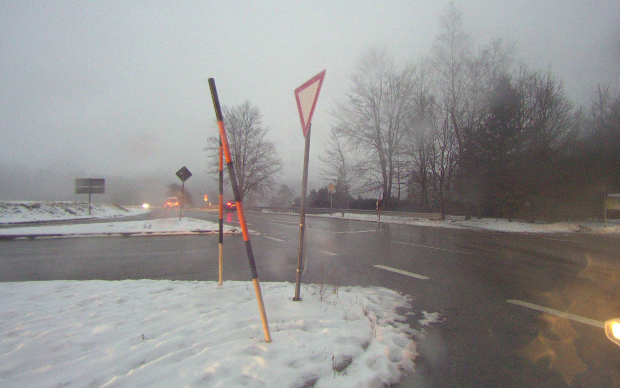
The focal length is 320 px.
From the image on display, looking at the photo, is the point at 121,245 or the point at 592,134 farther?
the point at 592,134

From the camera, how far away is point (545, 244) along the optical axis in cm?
1069

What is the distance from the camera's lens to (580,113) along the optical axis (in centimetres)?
2509

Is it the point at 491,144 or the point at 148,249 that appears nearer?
the point at 148,249

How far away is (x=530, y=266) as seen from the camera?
7207 millimetres

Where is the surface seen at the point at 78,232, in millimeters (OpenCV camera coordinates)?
(-7552, 1122, 10254)

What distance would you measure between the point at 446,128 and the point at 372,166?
27.1 feet

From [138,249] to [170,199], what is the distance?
6955cm

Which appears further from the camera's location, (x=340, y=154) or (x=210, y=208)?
(x=210, y=208)

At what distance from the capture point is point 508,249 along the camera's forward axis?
960 centimetres

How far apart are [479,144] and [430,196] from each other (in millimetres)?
5282

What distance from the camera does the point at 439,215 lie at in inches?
973

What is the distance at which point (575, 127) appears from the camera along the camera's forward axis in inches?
910

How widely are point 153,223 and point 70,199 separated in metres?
32.6

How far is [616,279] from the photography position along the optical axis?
6320 mm

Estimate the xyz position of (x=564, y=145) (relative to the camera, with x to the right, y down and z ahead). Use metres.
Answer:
(17.91, -3.51, 22.61)

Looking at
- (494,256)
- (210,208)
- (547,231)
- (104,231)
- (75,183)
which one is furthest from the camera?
(210,208)

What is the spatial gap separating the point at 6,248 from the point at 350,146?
30.9m

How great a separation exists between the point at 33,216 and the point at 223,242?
52.4 feet

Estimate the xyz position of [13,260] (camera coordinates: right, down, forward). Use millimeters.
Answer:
(-5833, 1208, 6199)

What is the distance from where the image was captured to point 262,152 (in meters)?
45.7

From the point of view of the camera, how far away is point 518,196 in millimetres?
22077

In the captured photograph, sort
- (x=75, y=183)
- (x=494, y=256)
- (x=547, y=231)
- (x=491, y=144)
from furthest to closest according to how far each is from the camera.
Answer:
(x=75, y=183) → (x=491, y=144) → (x=547, y=231) → (x=494, y=256)
